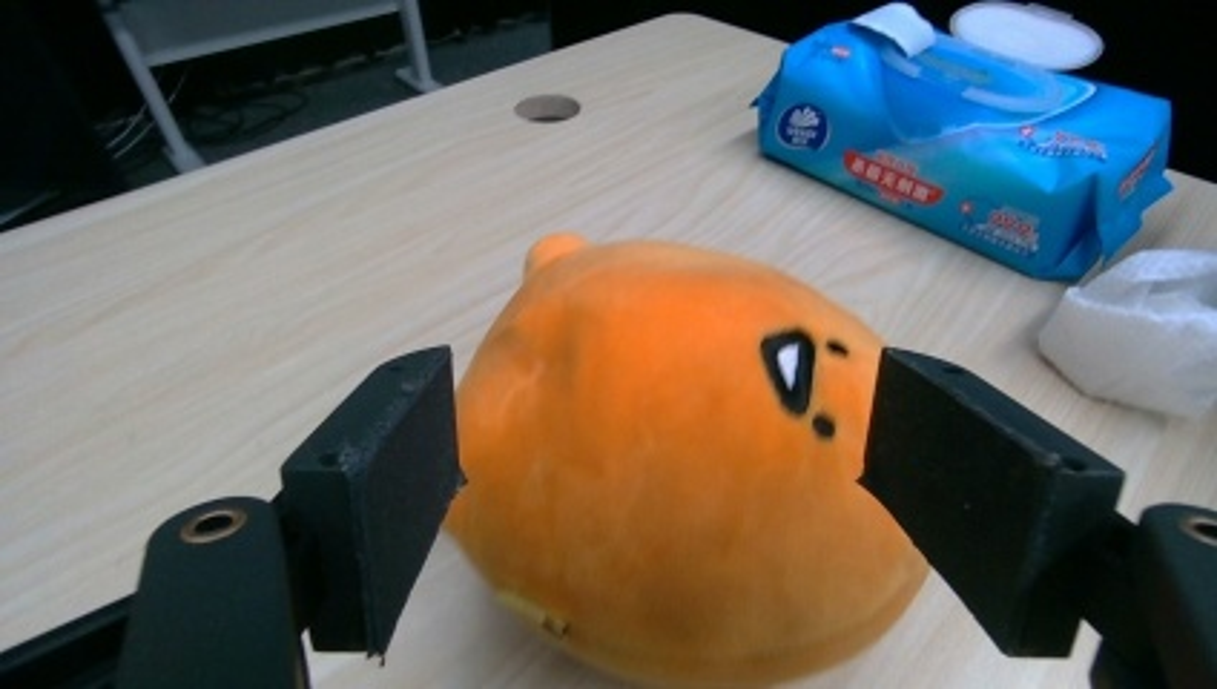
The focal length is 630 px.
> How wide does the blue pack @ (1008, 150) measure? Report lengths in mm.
About 110 millimeters.
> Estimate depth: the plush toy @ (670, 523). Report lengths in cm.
About 11.8 centimeters.
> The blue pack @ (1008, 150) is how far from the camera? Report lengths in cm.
About 31.2 centimeters.
